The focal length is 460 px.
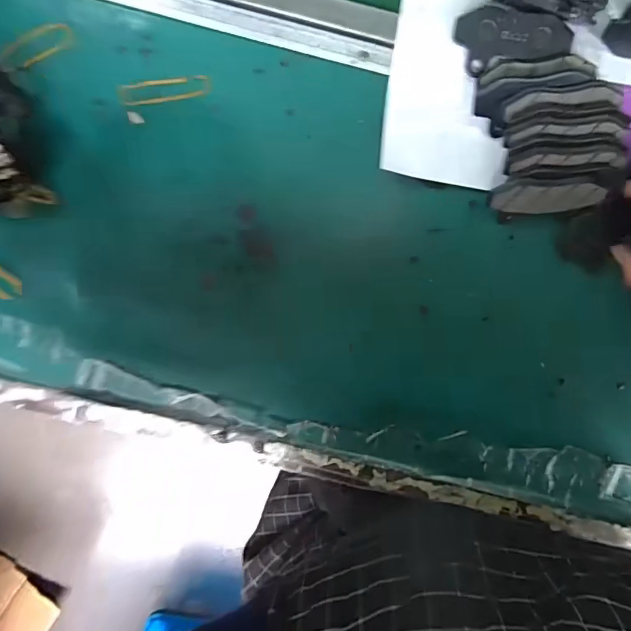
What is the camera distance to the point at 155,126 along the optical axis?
0.991 ft

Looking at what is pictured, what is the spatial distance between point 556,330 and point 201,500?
1.487m

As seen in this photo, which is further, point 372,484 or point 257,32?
point 372,484

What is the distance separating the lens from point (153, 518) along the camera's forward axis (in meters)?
1.475

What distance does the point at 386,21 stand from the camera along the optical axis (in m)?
0.270

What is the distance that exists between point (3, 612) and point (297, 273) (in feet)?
4.431

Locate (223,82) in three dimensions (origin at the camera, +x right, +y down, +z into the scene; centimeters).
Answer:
(-6.0, -15.4, 29.2)

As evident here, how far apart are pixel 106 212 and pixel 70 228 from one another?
0.086ft

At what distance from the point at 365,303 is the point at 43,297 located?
0.718 feet

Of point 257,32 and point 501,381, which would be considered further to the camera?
point 501,381

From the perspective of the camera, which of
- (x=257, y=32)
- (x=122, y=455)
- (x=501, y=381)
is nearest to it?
(x=257, y=32)

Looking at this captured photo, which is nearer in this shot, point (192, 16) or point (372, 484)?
point (192, 16)

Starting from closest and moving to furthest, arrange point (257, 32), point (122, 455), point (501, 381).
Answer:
point (257, 32) → point (501, 381) → point (122, 455)

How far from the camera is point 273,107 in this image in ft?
0.960

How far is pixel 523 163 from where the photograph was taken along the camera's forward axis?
26.0cm

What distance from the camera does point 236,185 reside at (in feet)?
0.997

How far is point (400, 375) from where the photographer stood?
1.067ft

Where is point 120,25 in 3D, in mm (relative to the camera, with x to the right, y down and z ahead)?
(-125, -188, 288)

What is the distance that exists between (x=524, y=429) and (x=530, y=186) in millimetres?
174

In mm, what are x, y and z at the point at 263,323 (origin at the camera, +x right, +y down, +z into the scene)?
(-34, 4, 327)

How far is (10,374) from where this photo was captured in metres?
0.341

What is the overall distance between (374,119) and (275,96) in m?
0.068

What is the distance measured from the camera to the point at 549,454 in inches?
12.82
